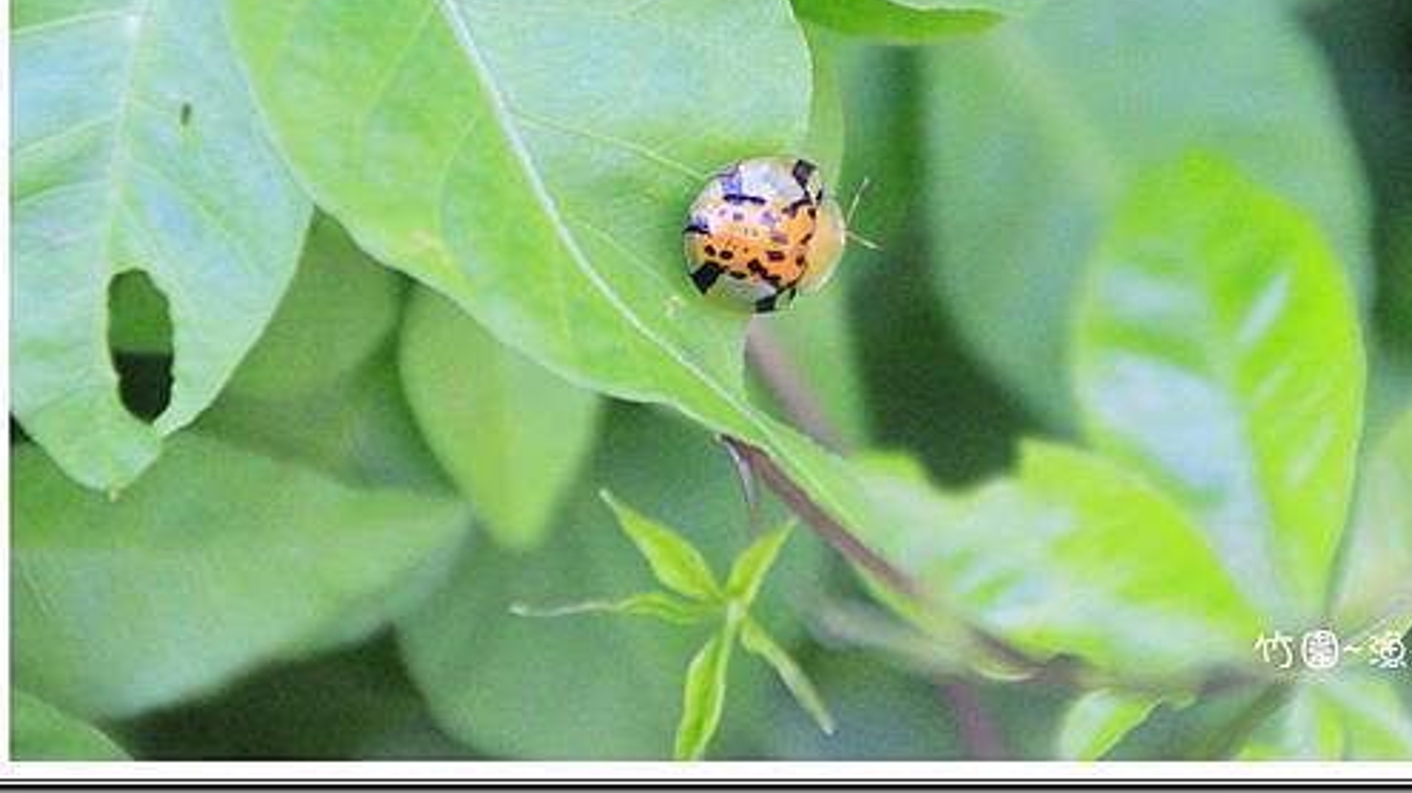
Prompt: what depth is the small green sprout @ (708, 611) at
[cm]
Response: 19.3 cm, roughly.

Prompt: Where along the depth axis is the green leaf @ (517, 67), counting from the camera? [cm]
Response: That's 16.9 cm.

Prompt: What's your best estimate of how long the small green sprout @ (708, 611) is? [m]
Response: close to 0.022 m

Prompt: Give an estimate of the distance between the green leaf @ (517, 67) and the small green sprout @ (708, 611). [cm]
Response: I'd say 4.5 cm.

